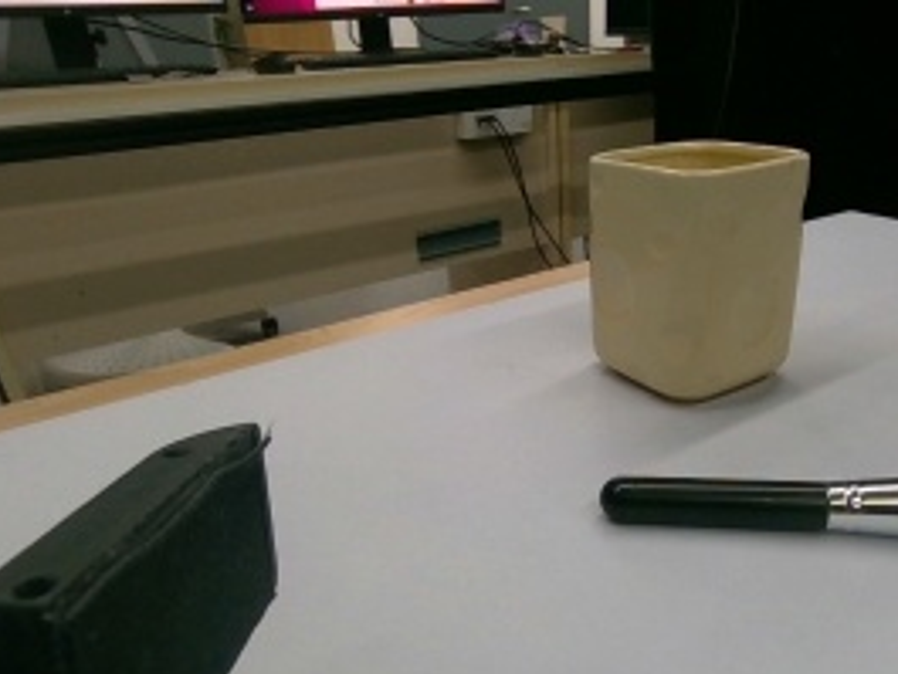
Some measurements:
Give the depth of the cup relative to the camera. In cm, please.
31.8 centimeters
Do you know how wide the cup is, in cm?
9.7 centimeters
